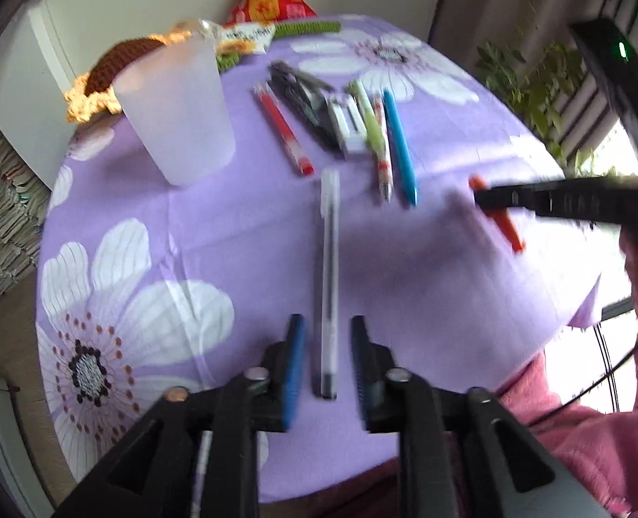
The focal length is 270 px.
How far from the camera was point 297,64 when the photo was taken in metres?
0.262

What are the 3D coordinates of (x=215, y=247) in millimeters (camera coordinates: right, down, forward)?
(-68, -7, 165)

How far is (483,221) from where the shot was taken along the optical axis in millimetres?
176

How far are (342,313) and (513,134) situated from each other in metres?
0.285

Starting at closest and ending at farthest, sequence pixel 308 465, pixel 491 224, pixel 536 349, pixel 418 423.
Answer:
1. pixel 418 423
2. pixel 308 465
3. pixel 536 349
4. pixel 491 224

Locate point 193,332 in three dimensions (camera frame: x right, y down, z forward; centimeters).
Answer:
(-7.5, 4.4, 14.3)

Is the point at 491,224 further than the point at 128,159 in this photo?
No

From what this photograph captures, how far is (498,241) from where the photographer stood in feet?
0.555

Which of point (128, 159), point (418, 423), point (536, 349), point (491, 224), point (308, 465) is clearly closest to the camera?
point (418, 423)

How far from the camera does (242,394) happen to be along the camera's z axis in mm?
66

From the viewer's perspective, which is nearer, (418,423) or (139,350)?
(418,423)

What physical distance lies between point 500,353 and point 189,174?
0.829 feet

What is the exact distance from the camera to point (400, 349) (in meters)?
0.142

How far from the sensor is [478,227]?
174 millimetres

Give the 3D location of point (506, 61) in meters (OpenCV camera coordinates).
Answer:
(0.428, -0.460, 0.369)

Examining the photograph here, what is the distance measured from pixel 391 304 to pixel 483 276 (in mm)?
72

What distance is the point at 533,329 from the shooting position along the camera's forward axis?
142mm

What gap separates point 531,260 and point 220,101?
0.261 metres

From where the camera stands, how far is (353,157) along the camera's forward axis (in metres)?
0.195

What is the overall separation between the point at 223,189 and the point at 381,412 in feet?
0.575

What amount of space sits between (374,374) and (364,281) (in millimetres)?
85

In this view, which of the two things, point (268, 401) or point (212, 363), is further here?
point (212, 363)

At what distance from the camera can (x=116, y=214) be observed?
176mm
